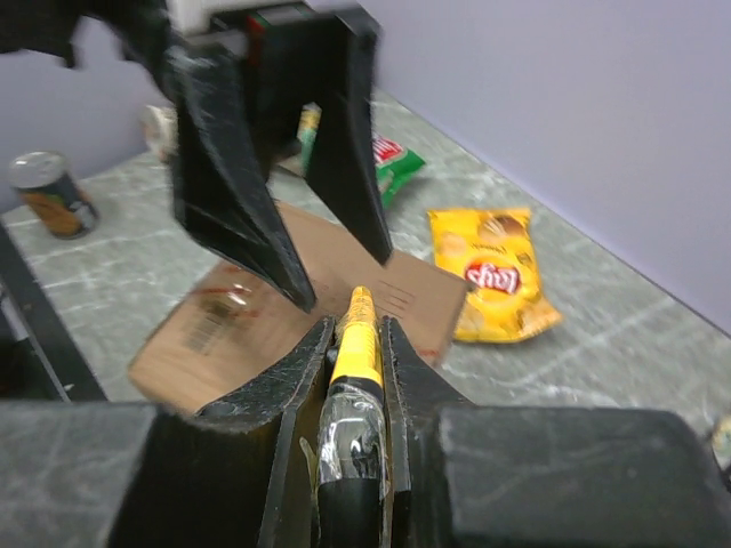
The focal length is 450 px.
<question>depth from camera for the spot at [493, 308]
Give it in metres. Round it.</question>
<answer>0.63 m.</answer>
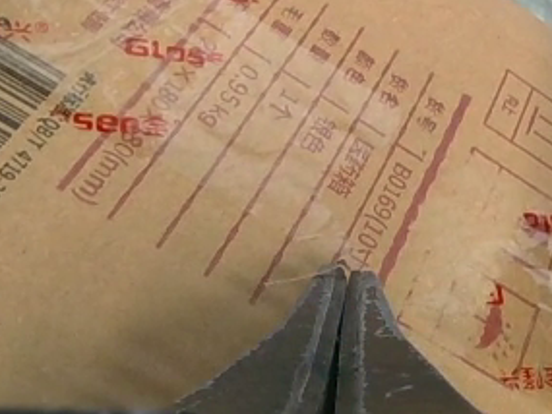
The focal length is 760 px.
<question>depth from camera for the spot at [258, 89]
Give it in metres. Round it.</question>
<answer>0.17 m.</answer>
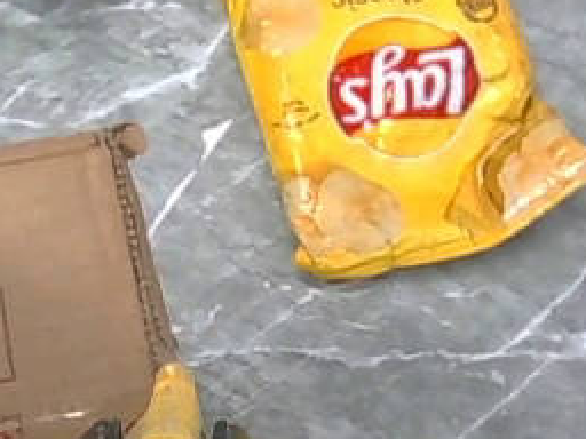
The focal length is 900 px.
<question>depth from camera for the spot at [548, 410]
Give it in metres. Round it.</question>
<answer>0.48 m.</answer>
